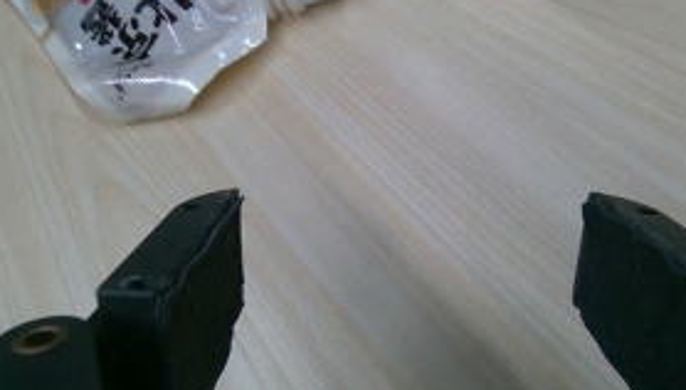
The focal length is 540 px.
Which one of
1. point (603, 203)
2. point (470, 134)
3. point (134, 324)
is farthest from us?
point (470, 134)

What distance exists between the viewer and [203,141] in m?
0.182

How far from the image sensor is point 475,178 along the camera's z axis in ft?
0.489

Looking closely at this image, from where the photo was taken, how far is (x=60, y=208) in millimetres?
187

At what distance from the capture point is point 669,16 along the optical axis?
15.3cm

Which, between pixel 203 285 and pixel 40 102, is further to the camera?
pixel 40 102

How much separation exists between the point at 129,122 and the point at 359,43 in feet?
0.288

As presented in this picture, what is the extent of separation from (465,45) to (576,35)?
0.033 meters

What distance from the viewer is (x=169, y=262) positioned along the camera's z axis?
0.074 meters

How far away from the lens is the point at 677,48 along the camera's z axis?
148mm

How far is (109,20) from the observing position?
0.201 metres

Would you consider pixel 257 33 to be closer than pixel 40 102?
Yes

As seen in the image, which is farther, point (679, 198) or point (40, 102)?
point (40, 102)

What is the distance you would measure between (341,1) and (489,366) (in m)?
0.133

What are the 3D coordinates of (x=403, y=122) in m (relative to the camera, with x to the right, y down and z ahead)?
(0.019, -0.022, 0.163)

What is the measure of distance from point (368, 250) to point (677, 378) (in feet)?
0.286

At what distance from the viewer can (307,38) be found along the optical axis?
0.189 meters

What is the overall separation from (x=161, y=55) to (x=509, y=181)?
125mm

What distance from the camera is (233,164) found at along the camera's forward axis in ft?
0.571

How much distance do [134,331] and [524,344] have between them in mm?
94

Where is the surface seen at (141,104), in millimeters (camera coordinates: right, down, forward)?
(-70, -32, 189)

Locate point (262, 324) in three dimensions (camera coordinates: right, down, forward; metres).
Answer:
(-0.022, 0.035, 0.148)

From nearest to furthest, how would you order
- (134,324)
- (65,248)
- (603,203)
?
(134,324) < (603,203) < (65,248)
